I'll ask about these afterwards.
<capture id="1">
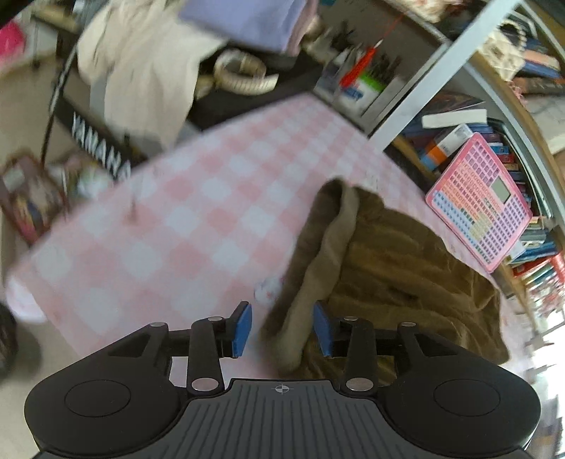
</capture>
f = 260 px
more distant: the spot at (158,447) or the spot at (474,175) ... The spot at (474,175).
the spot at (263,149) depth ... 32 cm.
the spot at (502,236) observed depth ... 50 cm.
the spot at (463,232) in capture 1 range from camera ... 52 cm.
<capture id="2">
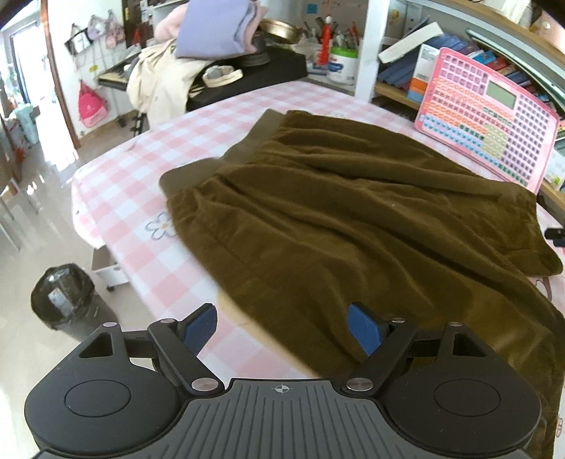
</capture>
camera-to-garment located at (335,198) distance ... 25 cm.
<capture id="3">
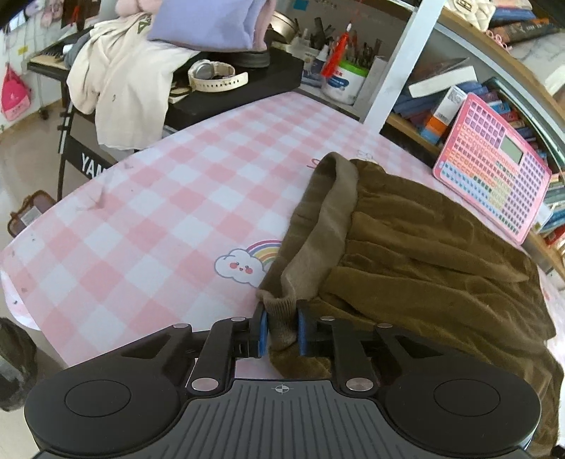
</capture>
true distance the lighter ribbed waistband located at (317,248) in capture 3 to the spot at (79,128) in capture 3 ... 111 cm.
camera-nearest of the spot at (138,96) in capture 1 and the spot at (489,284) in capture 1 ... The spot at (138,96) in capture 1.
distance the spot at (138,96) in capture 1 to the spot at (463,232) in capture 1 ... 69 cm.
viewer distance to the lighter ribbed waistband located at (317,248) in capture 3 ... 20 cm.
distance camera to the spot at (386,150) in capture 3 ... 45 cm.
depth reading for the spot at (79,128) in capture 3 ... 75 cm.
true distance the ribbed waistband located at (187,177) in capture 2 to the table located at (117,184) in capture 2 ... 13 cm.
